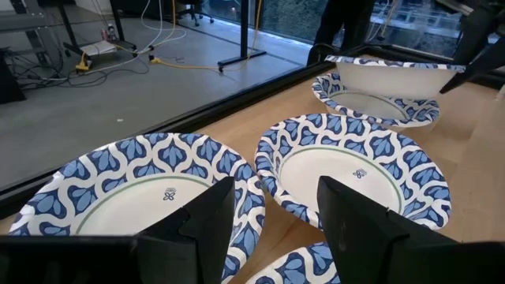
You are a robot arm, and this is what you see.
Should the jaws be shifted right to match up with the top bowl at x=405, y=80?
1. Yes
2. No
1

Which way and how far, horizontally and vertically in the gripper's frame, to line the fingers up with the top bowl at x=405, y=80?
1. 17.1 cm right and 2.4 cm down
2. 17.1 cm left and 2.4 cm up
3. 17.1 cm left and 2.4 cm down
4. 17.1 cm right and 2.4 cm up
4

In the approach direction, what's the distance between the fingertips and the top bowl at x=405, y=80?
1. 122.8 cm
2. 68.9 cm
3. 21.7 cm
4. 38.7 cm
3

